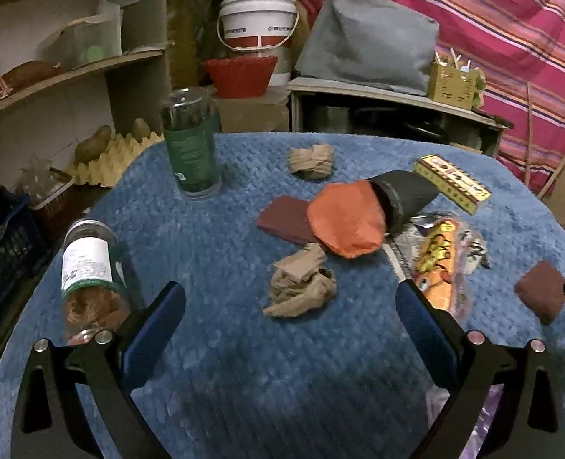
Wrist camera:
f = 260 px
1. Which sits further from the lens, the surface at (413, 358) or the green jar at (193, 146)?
the green jar at (193, 146)
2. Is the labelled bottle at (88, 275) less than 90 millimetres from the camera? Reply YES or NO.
NO
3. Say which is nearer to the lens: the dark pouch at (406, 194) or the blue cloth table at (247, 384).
the blue cloth table
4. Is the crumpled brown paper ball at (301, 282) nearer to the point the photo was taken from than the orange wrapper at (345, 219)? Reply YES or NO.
YES
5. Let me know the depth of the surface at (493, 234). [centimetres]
23.6 centimetres
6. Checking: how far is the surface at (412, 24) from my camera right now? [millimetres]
537 millimetres
